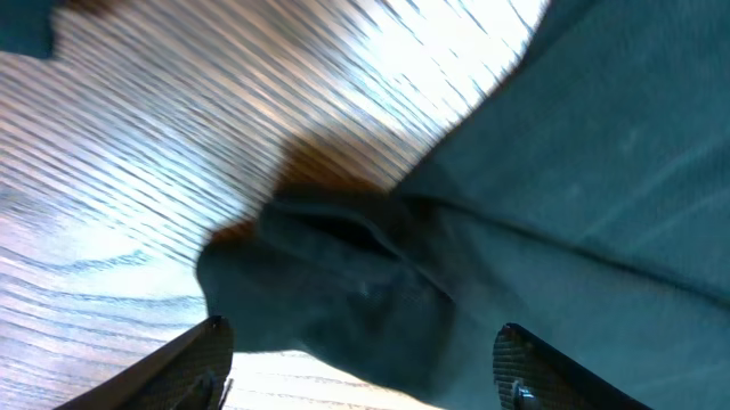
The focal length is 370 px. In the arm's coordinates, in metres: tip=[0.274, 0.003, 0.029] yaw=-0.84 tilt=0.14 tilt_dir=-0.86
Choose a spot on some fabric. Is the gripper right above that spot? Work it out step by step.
Fabric: pixel (551, 228)
Where the gripper would land: (357, 301)
Offset right in the picture ≈ 0.071 m
Offset up in the picture ≈ 0.009 m
Picture right, in the arm's axes = (cos(yaw), sin(yaw)) = (cos(-0.84), sin(-0.84)) = (0.667, -0.745)
Picture up, in the arm's axes = (-sin(yaw), cos(yaw)) = (0.745, 0.667)
Move = offset right × picture right + offset up × picture up = 0.071 × (0.667, -0.745) + 0.009 × (0.745, 0.667) = (0.054, -0.047) m
New position = tip + move = (0.274, 0.003) + (0.054, -0.047) = (0.328, -0.044) m
Distance to move = √(0.054² + (-0.047)²) = 0.072 m
Lined up (within 0.02 m)? 0.072 ≥ 0.02, so no
